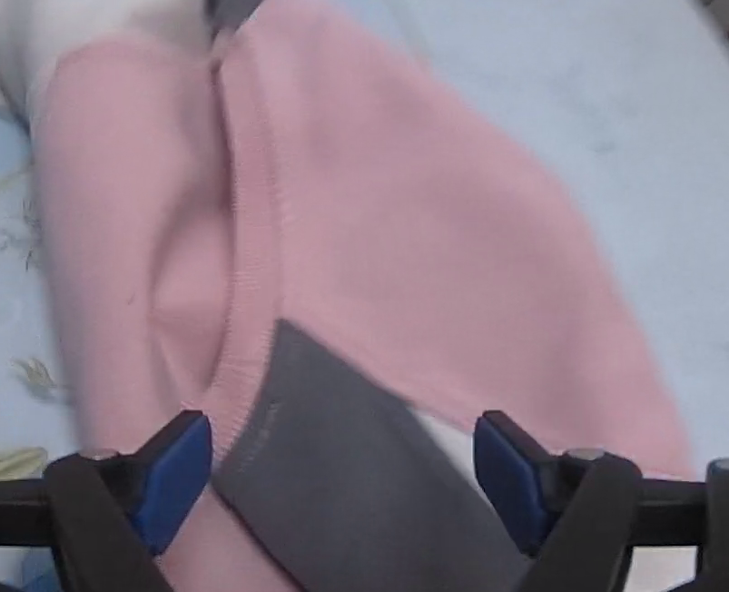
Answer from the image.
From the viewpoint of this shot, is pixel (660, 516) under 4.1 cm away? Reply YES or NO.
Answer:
NO
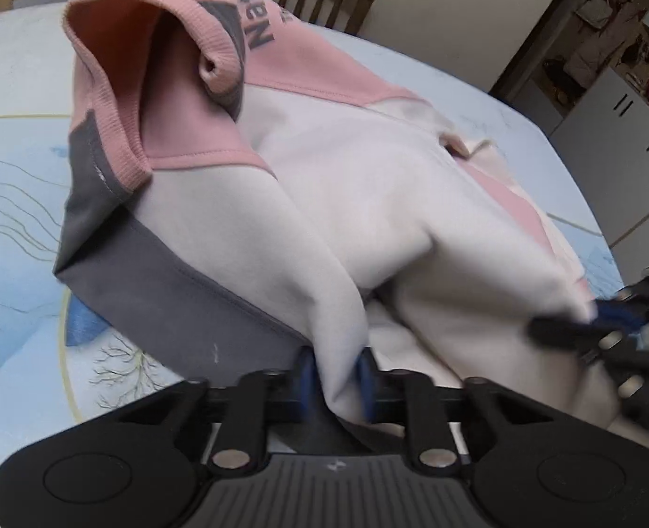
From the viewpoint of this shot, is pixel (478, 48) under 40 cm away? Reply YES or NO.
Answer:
NO
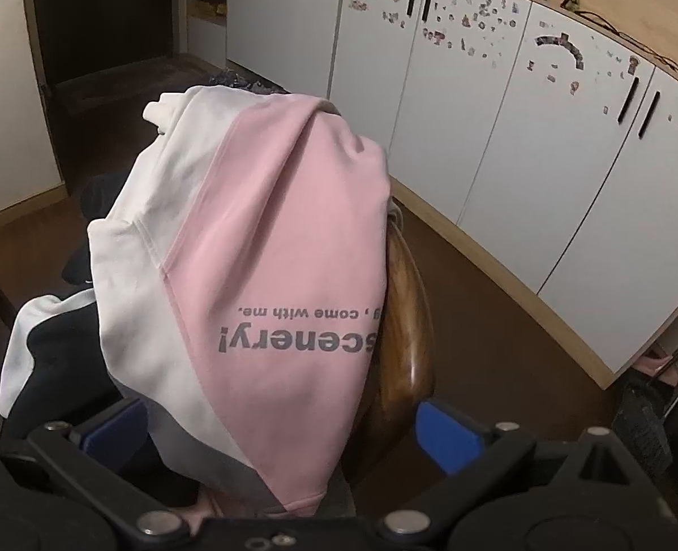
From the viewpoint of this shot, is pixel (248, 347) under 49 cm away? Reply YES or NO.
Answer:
YES
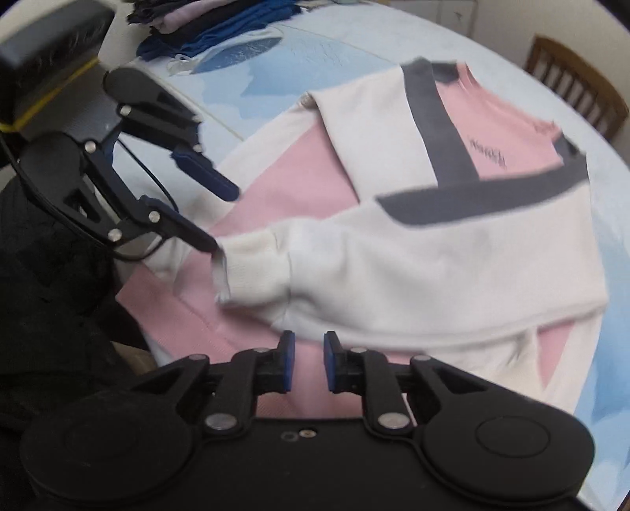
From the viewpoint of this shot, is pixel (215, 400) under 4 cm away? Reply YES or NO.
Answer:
NO
